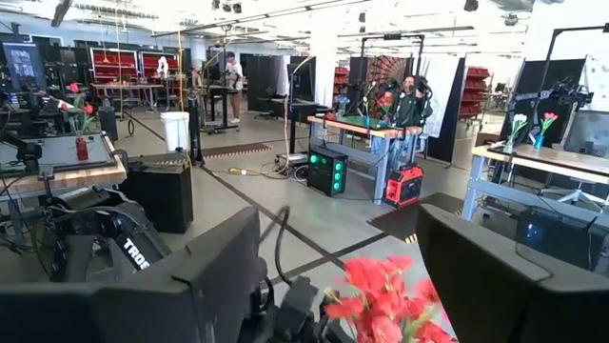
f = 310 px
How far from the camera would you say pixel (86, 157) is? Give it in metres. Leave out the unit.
1.891
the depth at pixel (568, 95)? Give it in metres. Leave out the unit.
2.629
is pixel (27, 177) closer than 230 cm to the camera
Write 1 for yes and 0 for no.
1
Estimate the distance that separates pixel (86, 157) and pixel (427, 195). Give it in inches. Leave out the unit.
139.1
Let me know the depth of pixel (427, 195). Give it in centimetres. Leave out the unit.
387.4
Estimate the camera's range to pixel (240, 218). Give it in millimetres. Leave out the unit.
94
